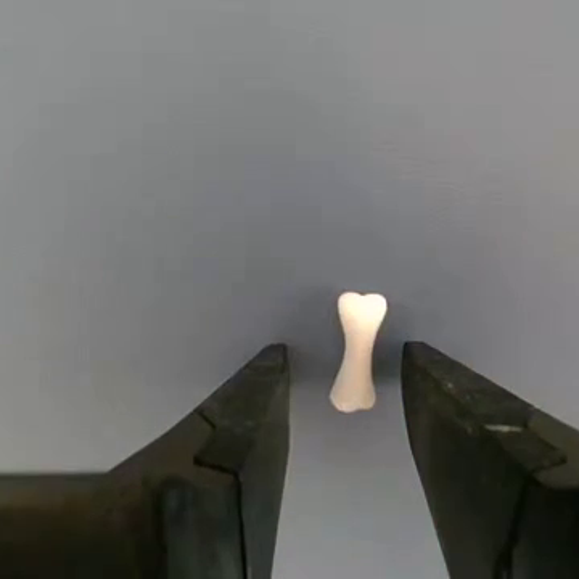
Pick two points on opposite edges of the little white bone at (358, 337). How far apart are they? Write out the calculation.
Physical size ~ 2.5 cm
Endpoints: (354, 411), (362, 293)
Size in the image = sqrt((362 - 354)**2 + (411 - 293)**2) = 118 px
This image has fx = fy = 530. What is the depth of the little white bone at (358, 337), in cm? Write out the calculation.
Distance from the camera = focal length * physical size / size in the image = 530 * 2.5 / 118 = 11.2 cm
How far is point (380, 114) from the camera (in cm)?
9.5
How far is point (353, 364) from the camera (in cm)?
10.7
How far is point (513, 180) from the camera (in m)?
0.100
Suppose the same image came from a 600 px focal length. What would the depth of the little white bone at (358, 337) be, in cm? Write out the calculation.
Distance from the camera = focal length * physical size / size in the image = 600 * 2.5 / 118 = 12.7 cm
